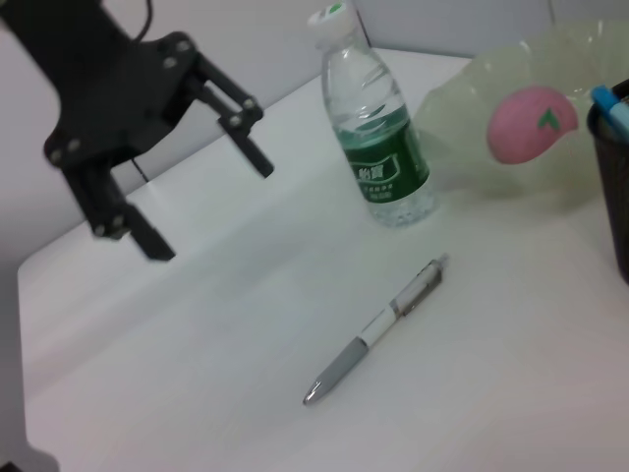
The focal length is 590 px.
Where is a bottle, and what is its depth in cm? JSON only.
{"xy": [366, 105], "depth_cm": 44.1}
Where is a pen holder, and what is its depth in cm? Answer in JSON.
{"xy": [612, 149], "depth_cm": 29.7}
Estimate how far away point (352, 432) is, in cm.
35.4
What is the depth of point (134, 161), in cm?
84.1
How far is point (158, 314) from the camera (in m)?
0.551
